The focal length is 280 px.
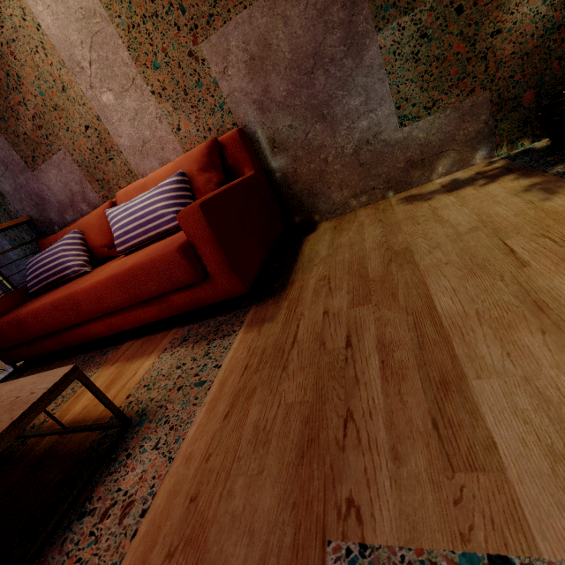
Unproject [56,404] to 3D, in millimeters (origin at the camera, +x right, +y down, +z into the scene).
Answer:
(-1224, 664, 1533)

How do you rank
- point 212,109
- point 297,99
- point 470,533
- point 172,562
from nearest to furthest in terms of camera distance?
1. point 470,533
2. point 172,562
3. point 297,99
4. point 212,109

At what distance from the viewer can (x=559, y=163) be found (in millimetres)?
1379

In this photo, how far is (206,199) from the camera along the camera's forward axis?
4.33 ft

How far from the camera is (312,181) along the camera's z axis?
213cm

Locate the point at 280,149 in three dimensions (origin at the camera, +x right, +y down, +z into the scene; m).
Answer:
(-0.02, -0.97, 2.06)

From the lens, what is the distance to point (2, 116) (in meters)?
2.38

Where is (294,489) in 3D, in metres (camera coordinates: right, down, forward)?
(0.03, 0.46, 0.63)

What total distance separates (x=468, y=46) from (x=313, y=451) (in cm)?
218

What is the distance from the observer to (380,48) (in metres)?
1.67

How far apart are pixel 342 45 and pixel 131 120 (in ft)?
5.29

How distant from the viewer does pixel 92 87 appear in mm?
2113

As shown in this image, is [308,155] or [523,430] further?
[308,155]

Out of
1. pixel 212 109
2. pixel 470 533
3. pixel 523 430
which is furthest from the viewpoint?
pixel 212 109

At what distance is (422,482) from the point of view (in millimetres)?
538

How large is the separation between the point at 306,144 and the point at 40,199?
263cm

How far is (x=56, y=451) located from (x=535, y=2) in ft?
10.2

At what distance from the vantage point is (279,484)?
2.14 feet

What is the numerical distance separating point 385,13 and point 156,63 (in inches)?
58.5

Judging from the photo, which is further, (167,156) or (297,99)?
(167,156)

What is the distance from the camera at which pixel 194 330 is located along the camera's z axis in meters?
1.57

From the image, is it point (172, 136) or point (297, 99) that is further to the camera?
point (172, 136)

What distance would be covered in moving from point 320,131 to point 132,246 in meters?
1.51
